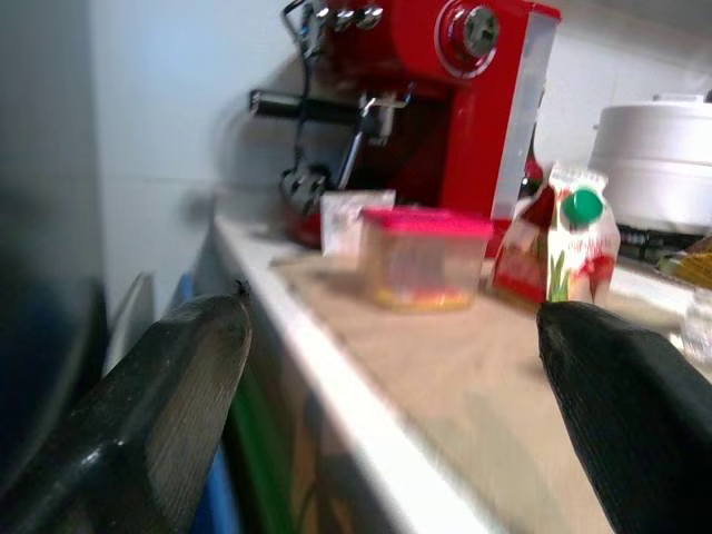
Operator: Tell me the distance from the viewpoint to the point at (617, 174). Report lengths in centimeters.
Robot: around 64.6 cm
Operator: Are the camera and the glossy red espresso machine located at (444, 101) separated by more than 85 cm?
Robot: no
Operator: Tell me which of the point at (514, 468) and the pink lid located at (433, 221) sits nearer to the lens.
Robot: the point at (514, 468)
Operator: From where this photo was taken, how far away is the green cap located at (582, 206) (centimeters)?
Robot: around 32.7 cm
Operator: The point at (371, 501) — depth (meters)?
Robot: around 0.154 m
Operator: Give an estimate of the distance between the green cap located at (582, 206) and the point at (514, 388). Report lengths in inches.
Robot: around 6.6 in
